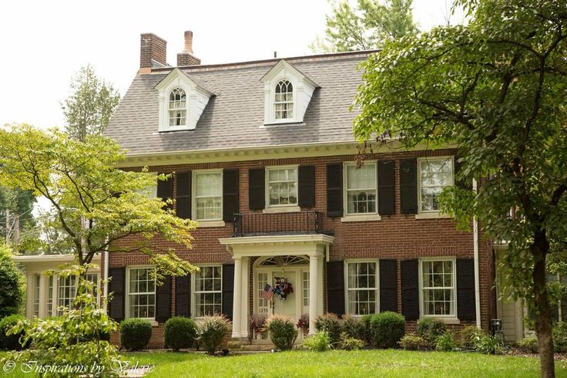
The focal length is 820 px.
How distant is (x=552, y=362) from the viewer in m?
13.9

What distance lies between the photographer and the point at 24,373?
17.2m

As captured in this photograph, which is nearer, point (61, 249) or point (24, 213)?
point (61, 249)

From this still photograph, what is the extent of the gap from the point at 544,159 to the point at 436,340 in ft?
25.8

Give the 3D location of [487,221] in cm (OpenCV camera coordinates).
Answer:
(346, 54, 1394)

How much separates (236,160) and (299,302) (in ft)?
15.3

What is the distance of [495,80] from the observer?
51.1 feet

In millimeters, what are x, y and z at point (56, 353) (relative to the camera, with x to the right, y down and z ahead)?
(-3564, 2584, 12883)

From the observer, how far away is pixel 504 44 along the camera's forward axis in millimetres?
14258

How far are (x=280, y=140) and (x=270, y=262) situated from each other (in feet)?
12.1

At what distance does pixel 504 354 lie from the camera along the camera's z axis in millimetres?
20188

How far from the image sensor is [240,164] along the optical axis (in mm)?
24859

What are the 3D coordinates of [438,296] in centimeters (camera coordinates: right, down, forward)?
(436, 302, 2302)

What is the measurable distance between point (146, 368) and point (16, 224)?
3880 centimetres

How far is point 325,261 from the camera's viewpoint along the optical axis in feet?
77.8

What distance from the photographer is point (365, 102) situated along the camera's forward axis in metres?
15.9

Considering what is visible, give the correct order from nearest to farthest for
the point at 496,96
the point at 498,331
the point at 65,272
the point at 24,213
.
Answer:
the point at 65,272, the point at 496,96, the point at 498,331, the point at 24,213

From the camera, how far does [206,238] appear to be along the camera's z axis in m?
24.9

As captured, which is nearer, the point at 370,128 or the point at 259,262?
the point at 370,128

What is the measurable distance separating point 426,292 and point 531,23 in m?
10.8

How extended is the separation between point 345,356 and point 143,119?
39.5 feet

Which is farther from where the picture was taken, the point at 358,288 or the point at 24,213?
the point at 24,213

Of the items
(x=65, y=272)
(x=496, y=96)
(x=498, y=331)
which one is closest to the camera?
(x=65, y=272)
